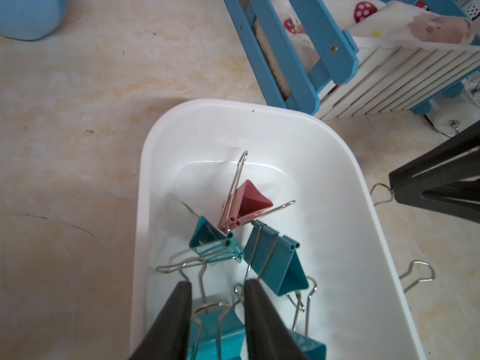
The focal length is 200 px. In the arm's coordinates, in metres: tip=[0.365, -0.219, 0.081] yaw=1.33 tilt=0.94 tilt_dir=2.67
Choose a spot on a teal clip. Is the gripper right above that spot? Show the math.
Teal clip: pixel (216, 330)
Going straight down, the gripper lands at: (188, 286)
Error right in the picture ≈ 0.015 m
Error up in the picture ≈ -0.023 m
Picture right, in the arm's axes = (cos(yaw), sin(yaw)) = (cos(1.33), sin(1.33)) = (0.238, 0.971)
Picture up, in the arm's axes = (-sin(yaw), cos(yaw)) = (-0.971, 0.238)
Move = error right × picture right + error up × picture up = 0.015 × (0.238, 0.971) + (-0.023) × (-0.971, 0.238) = (0.026, 0.009) m
Target = tip + move = (0.365, -0.219) + (0.026, 0.009) = (0.391, -0.210) m
Distance to move = √(0.026² + 0.009²) = 0.028 m
Lined up (within 0.02 m)? 0.028 ≥ 0.02, so no
